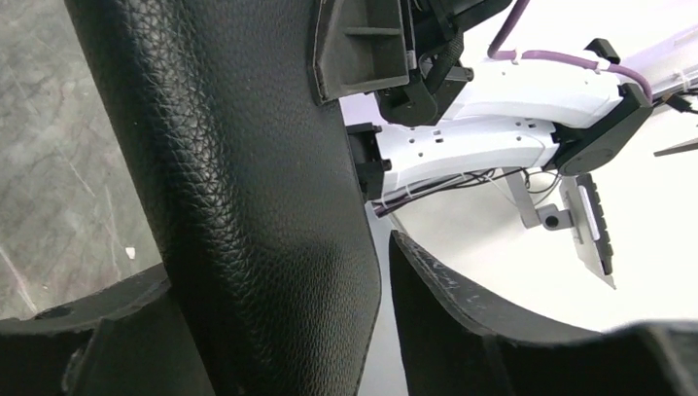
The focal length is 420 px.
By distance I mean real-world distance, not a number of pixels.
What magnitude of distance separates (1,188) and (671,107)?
2.775 ft

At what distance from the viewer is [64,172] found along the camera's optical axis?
29.3cm

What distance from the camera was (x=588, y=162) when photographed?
0.47m

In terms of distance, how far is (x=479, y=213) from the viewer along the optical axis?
1.09 meters

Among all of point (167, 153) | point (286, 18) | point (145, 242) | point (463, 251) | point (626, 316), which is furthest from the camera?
point (626, 316)

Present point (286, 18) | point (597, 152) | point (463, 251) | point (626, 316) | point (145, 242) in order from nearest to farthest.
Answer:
point (286, 18)
point (145, 242)
point (597, 152)
point (463, 251)
point (626, 316)

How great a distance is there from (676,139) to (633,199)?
22.6cm

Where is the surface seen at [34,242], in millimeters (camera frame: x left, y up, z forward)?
(202, -29, 257)

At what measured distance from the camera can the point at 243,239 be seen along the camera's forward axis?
0.09 m

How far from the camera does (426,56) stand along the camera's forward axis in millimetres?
306

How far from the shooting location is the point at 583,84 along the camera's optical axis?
0.39m

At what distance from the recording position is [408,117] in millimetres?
331

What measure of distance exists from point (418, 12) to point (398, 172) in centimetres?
19.5

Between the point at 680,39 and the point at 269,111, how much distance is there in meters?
0.89

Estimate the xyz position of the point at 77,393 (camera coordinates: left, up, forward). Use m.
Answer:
(0.038, -0.027, 0.056)

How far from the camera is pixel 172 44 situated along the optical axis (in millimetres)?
76

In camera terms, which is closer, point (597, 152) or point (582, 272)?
point (597, 152)

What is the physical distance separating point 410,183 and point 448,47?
19.2 centimetres

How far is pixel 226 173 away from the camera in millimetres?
85

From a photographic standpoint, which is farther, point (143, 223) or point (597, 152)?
point (597, 152)

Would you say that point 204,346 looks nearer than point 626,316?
Yes

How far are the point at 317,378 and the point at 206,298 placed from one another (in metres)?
0.04

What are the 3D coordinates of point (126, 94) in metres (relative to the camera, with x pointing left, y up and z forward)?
(0.041, 0.019, 0.074)
